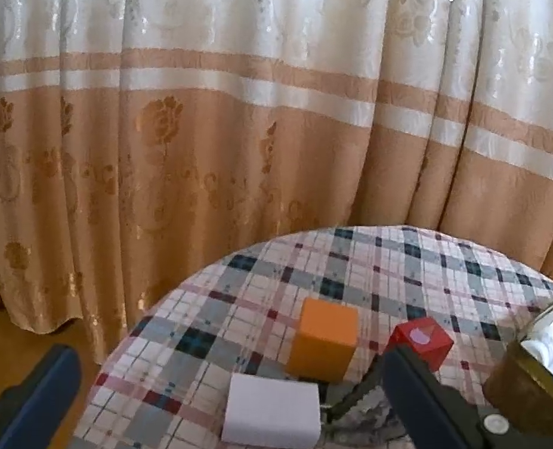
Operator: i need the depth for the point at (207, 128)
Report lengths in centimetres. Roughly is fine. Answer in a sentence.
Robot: From the lens, the point at (207, 128) is about 59 centimetres away.
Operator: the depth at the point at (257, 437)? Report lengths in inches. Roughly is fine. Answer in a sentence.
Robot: From the viewpoint of this photo, the point at (257, 437) is 7 inches away.
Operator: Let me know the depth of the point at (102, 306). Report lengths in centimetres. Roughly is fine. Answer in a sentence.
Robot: The estimated depth of the point at (102, 306) from the camera is 73 centimetres.
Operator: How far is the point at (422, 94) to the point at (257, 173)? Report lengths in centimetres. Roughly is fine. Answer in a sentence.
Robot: The point at (422, 94) and the point at (257, 173) are 26 centimetres apart.
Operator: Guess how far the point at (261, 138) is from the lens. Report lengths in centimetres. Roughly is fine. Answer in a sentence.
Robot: The distance from the camera to the point at (261, 138) is 48 centimetres.
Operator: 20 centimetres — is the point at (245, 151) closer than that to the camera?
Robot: no
